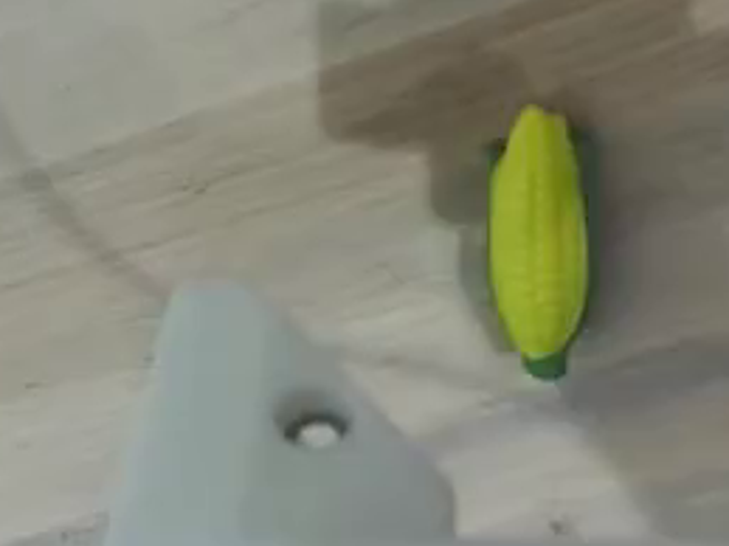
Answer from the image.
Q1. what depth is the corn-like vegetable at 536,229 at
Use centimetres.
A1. Close to 33.7 centimetres.

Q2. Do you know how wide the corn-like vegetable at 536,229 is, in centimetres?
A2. About 3.4 centimetres.

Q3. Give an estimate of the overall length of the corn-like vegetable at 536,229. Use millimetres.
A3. I'd put the corn-like vegetable at 536,229 at 91 millimetres.

